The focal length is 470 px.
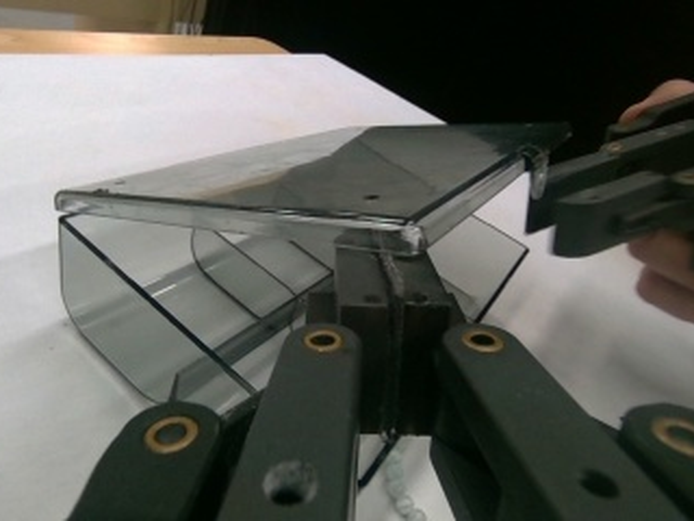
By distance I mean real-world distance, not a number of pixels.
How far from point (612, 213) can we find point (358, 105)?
361 mm

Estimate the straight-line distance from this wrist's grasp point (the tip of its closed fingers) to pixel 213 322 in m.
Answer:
0.101

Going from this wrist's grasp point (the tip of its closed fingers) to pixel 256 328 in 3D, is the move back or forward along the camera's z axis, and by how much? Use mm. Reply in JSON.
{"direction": "forward", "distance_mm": 84}

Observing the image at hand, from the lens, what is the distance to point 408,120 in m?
0.502

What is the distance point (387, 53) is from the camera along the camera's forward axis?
3.591ft

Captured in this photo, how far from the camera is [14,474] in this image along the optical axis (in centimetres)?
12.3

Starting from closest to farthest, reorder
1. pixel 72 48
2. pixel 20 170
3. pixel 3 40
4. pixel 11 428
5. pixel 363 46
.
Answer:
1. pixel 11 428
2. pixel 20 170
3. pixel 3 40
4. pixel 72 48
5. pixel 363 46

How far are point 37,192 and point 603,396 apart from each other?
29.9cm

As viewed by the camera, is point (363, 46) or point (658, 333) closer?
point (658, 333)

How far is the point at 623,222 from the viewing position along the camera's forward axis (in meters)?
0.166

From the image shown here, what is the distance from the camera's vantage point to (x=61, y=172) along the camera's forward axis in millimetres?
230

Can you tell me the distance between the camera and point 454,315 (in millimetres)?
83

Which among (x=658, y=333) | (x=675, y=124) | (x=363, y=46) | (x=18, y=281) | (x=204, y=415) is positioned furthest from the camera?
(x=363, y=46)

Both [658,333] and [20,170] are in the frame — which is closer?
[20,170]

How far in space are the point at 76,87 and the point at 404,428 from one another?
0.328m

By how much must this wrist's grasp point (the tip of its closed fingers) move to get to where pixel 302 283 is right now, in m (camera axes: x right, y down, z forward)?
(-0.027, 0.005, 0.117)

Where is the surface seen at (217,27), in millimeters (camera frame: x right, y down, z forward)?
(-391, -706, 1393)

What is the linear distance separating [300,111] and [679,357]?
0.337m

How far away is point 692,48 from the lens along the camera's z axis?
2.589 ft

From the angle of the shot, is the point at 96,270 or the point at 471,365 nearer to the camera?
the point at 471,365

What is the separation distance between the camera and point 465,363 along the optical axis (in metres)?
0.069

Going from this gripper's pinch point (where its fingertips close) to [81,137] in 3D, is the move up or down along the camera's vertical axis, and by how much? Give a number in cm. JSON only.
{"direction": "up", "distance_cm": 7.7}

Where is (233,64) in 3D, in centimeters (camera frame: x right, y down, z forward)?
(-11.1, -19.1, 45.1)

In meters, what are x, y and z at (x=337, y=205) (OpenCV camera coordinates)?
(-0.002, -0.012, 0.102)

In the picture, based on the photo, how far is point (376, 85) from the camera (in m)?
0.565

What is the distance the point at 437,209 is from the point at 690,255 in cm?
15.7

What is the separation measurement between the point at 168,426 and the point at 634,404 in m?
0.267
